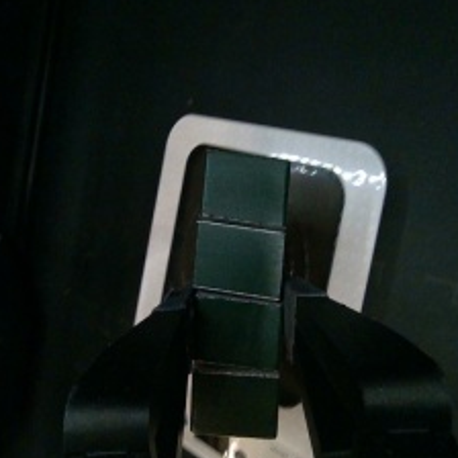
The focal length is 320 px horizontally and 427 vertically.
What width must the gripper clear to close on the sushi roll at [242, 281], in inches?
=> 1.4
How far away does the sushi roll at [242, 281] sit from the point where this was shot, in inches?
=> 5.1
